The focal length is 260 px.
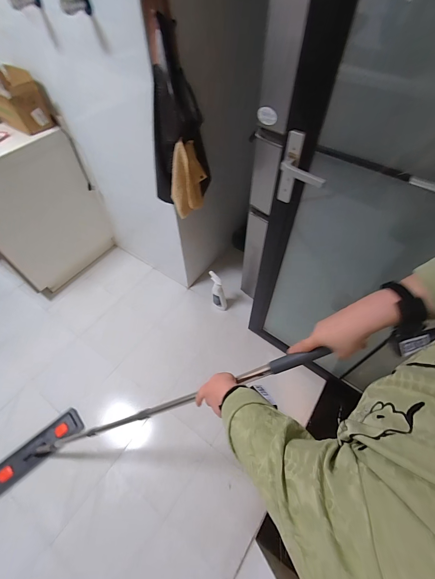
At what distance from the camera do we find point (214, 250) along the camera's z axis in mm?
1780

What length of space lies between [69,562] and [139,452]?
1.541ft

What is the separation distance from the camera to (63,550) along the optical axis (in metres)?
1.06

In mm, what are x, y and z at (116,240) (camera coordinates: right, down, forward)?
(-693, -339, 1800)

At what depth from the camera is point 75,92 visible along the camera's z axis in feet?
5.30

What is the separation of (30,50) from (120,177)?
766mm

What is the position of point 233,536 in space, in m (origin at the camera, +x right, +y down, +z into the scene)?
(0.062, 0.962, 1.022)

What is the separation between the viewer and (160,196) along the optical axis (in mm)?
1057

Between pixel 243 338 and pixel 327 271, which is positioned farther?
pixel 243 338

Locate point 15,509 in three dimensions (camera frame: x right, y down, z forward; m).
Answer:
(-0.826, 0.899, 1.075)

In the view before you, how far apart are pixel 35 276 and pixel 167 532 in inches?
55.97

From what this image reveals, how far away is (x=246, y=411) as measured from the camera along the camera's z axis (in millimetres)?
401

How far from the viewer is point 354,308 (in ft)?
1.37

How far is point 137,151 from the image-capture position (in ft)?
4.71

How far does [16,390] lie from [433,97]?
2790 mm

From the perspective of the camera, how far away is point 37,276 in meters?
1.52

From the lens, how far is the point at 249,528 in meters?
1.03

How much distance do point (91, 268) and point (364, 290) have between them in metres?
1.65

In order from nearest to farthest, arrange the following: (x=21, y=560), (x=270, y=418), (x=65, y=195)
(x=270, y=418) → (x=21, y=560) → (x=65, y=195)

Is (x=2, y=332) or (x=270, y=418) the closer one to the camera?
(x=270, y=418)

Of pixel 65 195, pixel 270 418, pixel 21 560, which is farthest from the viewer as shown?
pixel 65 195

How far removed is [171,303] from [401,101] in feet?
5.88

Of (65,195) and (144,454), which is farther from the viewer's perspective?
(65,195)
